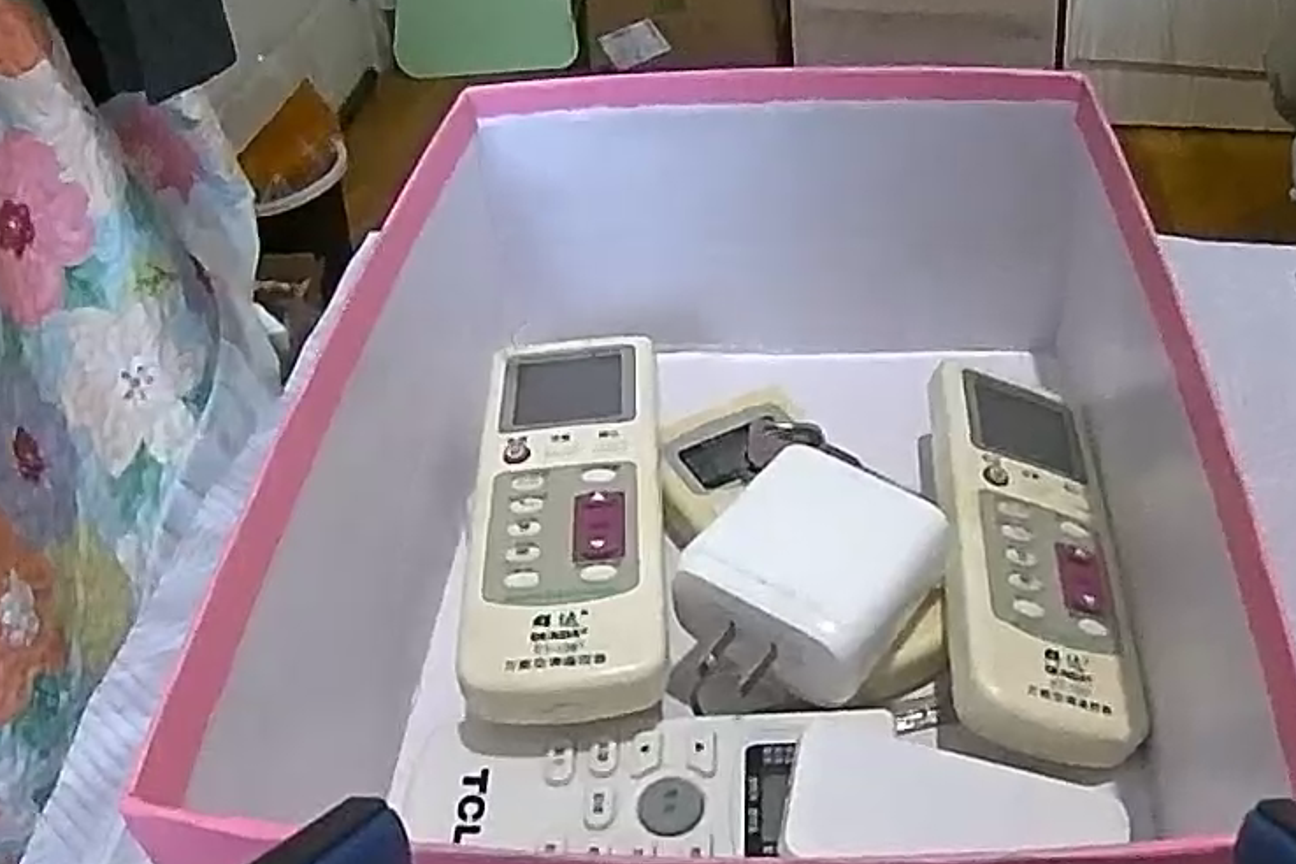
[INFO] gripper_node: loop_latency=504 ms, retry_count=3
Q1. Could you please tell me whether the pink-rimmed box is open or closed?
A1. Open at the top

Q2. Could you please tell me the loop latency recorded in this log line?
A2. The recorded loop latency is 504 ms.

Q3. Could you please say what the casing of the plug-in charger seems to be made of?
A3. Hard plastic

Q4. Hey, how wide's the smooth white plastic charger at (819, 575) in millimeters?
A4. Roughly 54 mm.

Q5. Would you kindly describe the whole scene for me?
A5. A box with a pink rim and a pale interior holds several remote controls and a white plug-in charger. Floral fabric hangs on the left, and there are boxes and a wooden-looking floor in the background.

